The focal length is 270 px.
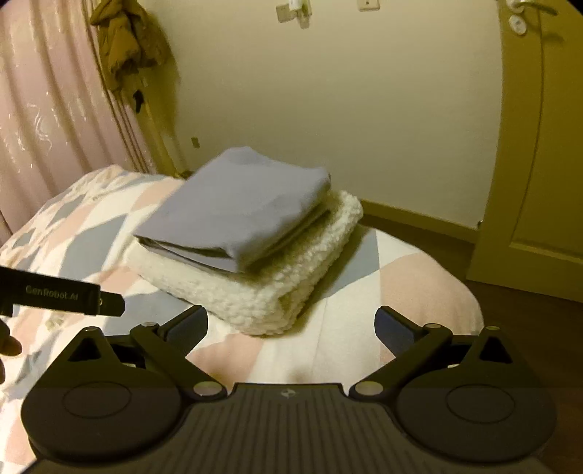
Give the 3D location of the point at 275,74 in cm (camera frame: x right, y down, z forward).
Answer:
(-7.8, -86.1, 115.6)

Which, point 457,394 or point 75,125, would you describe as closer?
point 457,394

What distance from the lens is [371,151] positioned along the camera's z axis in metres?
1.17

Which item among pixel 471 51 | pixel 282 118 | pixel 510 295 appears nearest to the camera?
pixel 471 51

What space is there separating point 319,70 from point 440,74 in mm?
534

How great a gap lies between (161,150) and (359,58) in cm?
155.6

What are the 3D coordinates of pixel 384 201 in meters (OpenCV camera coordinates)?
(0.471, -0.237, 1.308)

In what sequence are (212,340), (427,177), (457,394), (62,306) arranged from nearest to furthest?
(457,394)
(62,306)
(212,340)
(427,177)

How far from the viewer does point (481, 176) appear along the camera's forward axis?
35.97 inches

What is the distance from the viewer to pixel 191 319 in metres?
0.11

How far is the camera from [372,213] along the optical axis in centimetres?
138.4

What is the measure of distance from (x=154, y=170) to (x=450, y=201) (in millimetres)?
1946

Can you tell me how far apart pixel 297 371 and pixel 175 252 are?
19.1 centimetres

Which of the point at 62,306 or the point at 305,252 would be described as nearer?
the point at 62,306

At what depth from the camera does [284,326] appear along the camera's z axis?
27.4 centimetres

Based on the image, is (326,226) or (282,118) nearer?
(326,226)

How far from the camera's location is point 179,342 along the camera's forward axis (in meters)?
0.09

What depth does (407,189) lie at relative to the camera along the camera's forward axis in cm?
118.6

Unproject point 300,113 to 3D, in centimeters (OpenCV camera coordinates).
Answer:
(4.5, -67.4, 124.1)

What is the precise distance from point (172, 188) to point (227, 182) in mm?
298

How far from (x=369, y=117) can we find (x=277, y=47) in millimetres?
563

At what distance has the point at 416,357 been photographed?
68 millimetres

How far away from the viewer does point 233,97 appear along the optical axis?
1.39 metres
